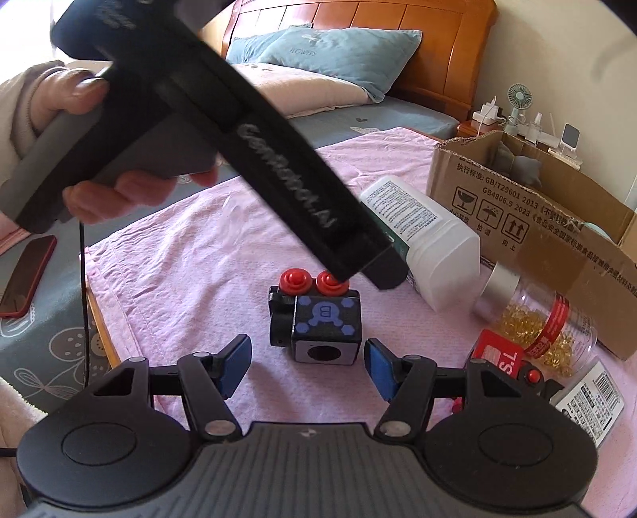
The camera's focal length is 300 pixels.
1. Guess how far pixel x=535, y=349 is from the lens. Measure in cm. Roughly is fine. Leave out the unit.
14
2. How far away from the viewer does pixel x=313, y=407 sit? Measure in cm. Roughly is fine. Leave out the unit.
14
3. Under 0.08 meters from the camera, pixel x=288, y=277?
no
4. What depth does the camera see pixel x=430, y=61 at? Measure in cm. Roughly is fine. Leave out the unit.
87
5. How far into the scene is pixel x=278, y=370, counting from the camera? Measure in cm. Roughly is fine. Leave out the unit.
16
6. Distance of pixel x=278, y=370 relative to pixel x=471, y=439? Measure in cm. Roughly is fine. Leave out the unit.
12
